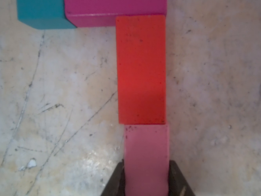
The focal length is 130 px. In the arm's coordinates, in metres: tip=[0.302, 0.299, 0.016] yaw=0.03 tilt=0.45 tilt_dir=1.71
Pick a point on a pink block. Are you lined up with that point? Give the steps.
Pink block: pixel (146, 165)
Where the gripper would land: (145, 173)
Error right in the picture ≈ 0.001 m
Error up in the picture ≈ 0.012 m
Picture right, in the arm's axes = (cos(yaw), sin(yaw)) = (cos(0.03), sin(0.03)) = (1.000, 0.030)
Picture up, in the arm's axes = (-sin(yaw), cos(yaw)) = (-0.030, 1.000)
Move = error right × picture right + error up × picture up = 0.001 × (1.000, 0.030) + 0.012 × (-0.030, 1.000) = (0.001, 0.012) m
New position = tip + move = (0.302, 0.299) + (0.001, 0.012) = (0.303, 0.311) m
Distance to move = √(0.001² + 0.012²) = 0.012 m
Lined up (within 0.02 m)? 0.012 < 0.02, so yes
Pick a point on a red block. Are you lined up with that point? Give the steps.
Red block: pixel (141, 68)
Where the gripper would land: (145, 173)
Error right in the picture ≈ -0.003 m
Error up in the picture ≈ 0.067 m
Picture right, in the arm's axes = (cos(yaw), sin(yaw)) = (cos(0.03), sin(0.03)) = (1.000, 0.030)
Picture up, in the arm's axes = (-sin(yaw), cos(yaw)) = (-0.030, 1.000)
Move = error right × picture right + error up × picture up = -0.003 × (1.000, 0.030) + 0.067 × (-0.030, 1.000) = (-0.005, 0.067) m
New position = tip + move = (0.302, 0.299) + (-0.005, 0.067) = (0.297, 0.366) m
Distance to move = √((-0.005)² + 0.067²) = 0.067 m
Lined up (within 0.02 m)? 0.067 ≥ 0.02, so no
